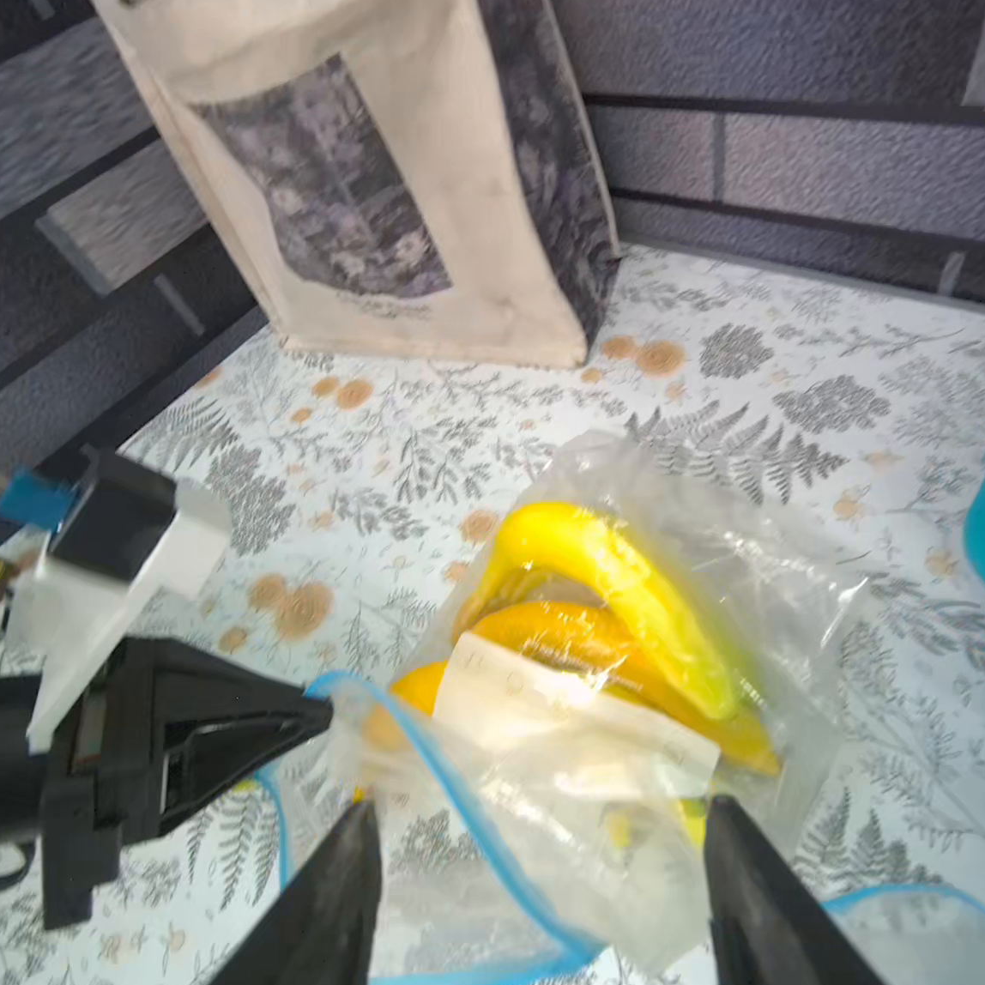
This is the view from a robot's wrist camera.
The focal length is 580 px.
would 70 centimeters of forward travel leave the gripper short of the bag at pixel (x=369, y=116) no
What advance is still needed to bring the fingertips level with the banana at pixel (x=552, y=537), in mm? 200 millimeters
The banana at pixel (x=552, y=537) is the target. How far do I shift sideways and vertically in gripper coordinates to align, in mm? 8 millimeters right and 63 millimeters down
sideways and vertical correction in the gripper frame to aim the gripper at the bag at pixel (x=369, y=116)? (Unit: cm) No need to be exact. 11 centimeters left and 13 centimeters up
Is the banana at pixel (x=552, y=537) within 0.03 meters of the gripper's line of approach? no
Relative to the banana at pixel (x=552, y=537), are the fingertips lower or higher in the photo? lower
